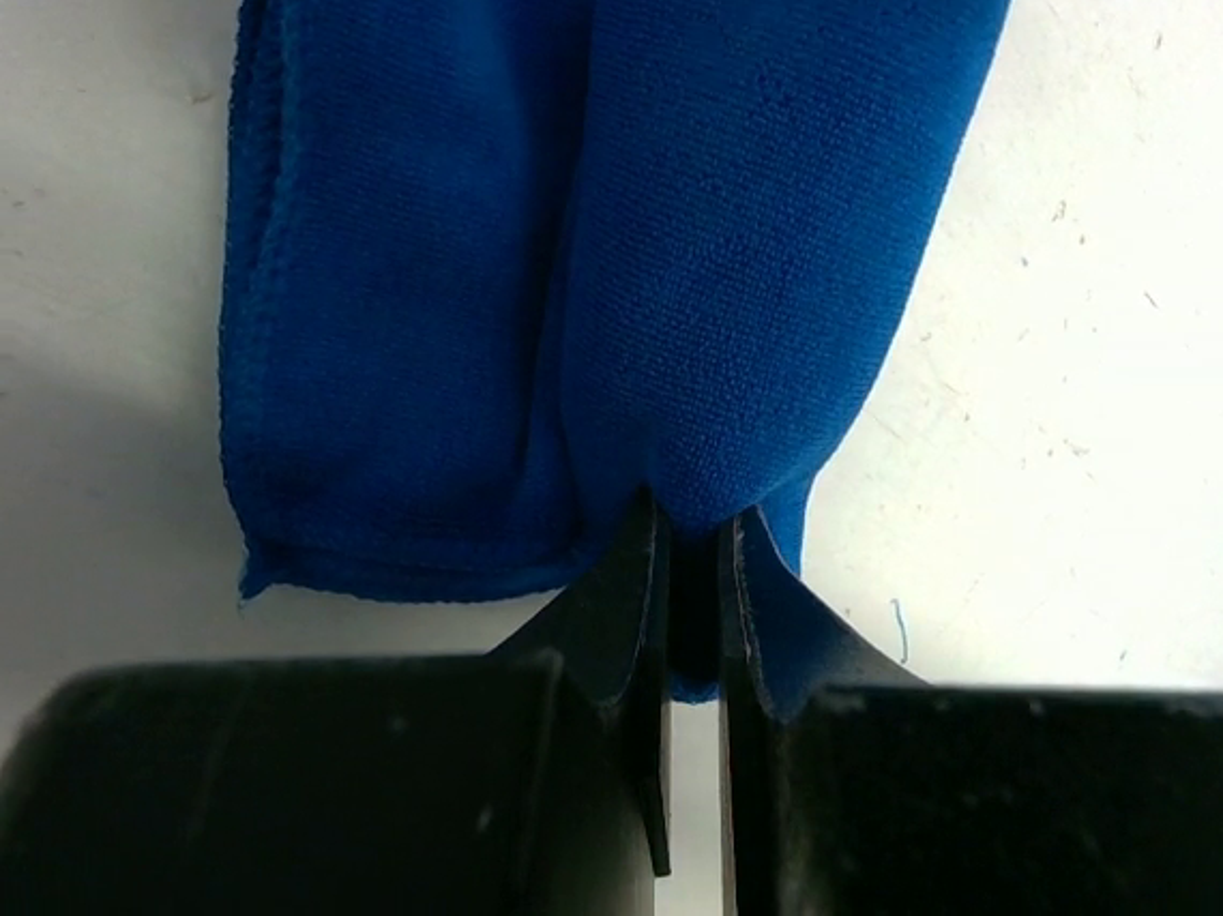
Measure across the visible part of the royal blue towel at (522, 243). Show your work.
Physical span ≈ 11.3 cm
Edges: (228, 243), (923, 243)
Apparent span = 923 - 228 = 695 px
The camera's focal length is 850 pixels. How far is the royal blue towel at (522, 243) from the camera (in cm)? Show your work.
Depth = focal length × physical span / apparent span = 850 × 11.3 / 695 = 13.8 cm
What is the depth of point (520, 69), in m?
0.150
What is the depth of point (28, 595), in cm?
13.4
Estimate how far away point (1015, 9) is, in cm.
22.4
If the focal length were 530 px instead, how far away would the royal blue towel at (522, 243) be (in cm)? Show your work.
Depth = focal length × physical span / apparent span = 530 × 11.3 / 695 = 8.6 cm
